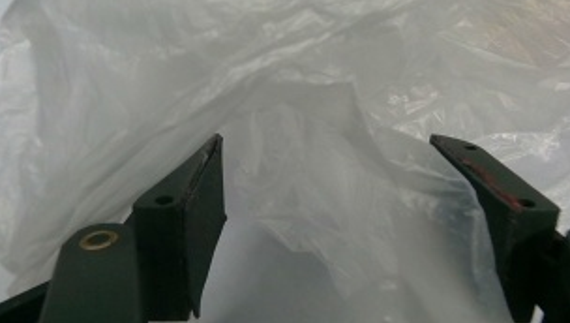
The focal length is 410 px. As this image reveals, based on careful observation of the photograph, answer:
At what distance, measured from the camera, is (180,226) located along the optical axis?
0.239ft

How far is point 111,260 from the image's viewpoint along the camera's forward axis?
0.207ft

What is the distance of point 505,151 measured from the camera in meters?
0.126

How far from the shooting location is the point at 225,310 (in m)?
0.099

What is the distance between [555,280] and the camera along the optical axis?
6.9 centimetres

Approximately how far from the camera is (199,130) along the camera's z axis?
12.7 centimetres

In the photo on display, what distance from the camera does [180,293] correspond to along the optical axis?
2.99 inches

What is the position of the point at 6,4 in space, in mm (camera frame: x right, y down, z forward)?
(-106, -60, 152)

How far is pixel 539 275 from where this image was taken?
72 millimetres

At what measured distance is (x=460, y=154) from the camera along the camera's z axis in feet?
0.299

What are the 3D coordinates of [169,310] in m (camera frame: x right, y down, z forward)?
(-0.021, 0.028, 0.077)

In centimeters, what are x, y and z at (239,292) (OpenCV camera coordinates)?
(-1.1, 3.2, 10.2)
